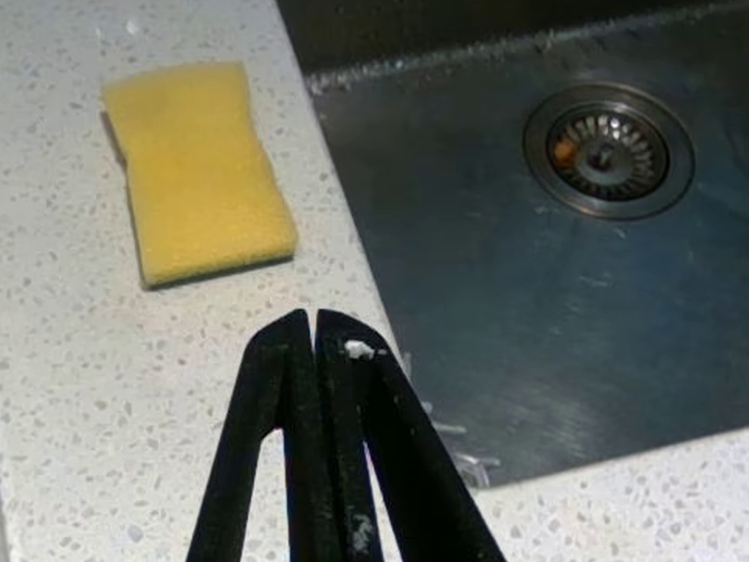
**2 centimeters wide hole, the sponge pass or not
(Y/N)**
N

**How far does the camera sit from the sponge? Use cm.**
39 centimeters

